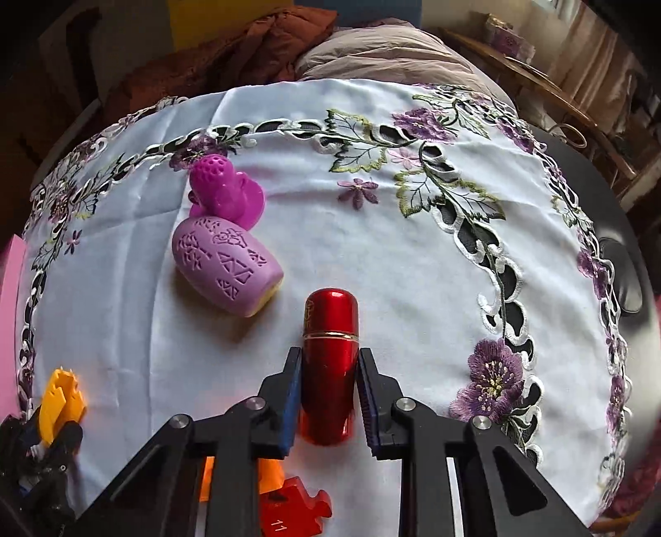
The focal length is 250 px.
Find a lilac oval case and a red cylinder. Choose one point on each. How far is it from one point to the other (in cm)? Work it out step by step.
Lilac oval case: at (225, 267), depth ≈ 11.6 cm
Red cylinder: at (329, 364), depth ≈ 10.3 cm
Offset in the image plane ≈ 6.6 cm
Depth offset = 11.6 - 10.3 = 1.3 cm
Distance = sqrt(offset in the image plane^2 + depth offset^2) = sqrt(6.6^2 + 1.3^2) = 6.7 cm
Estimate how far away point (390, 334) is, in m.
0.130
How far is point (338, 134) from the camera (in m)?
0.188
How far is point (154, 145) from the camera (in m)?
0.190
